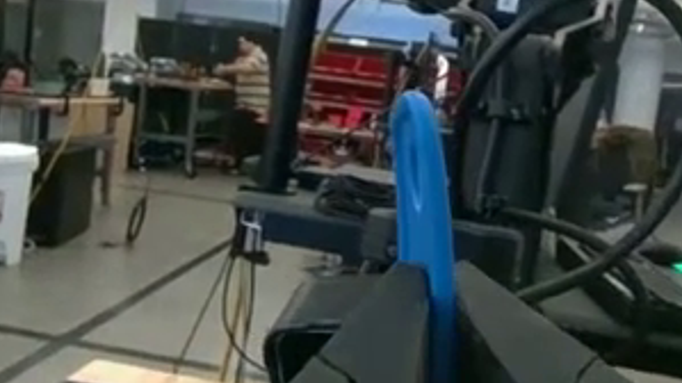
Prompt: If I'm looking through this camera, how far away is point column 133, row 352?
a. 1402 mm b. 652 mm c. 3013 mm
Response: c. 3013 mm

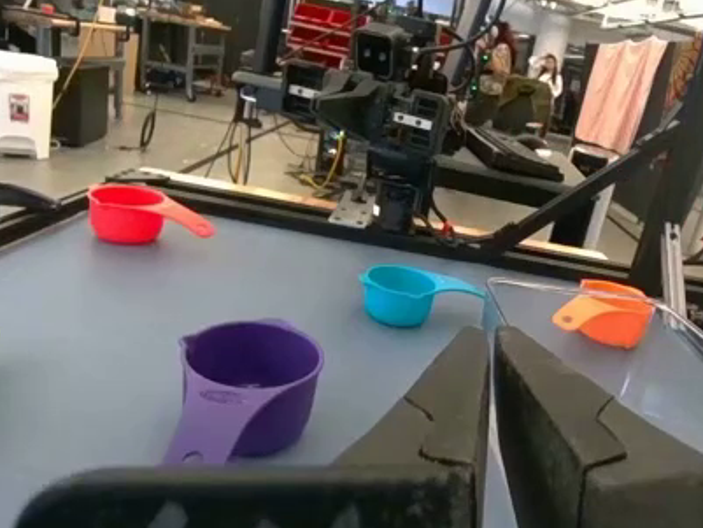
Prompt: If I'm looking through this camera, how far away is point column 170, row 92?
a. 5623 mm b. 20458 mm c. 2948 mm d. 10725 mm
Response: a. 5623 mm

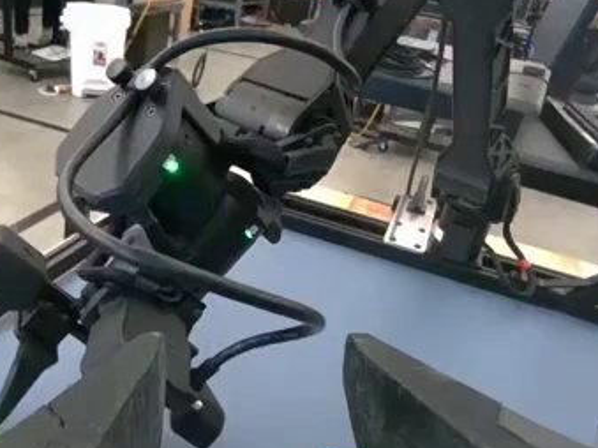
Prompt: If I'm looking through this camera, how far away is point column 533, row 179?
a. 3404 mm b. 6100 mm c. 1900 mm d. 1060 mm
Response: d. 1060 mm

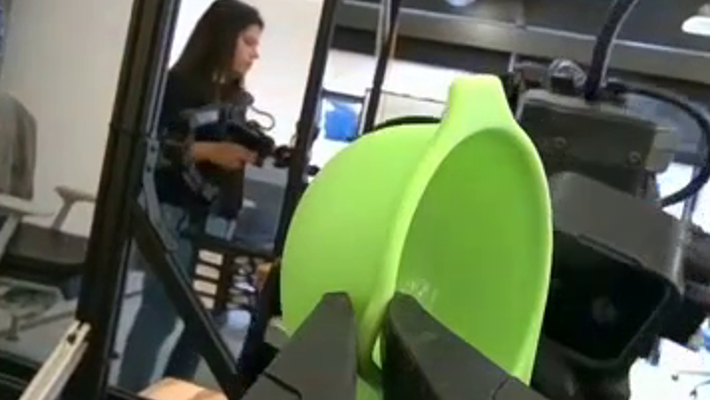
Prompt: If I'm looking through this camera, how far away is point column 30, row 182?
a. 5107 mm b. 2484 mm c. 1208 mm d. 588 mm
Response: b. 2484 mm

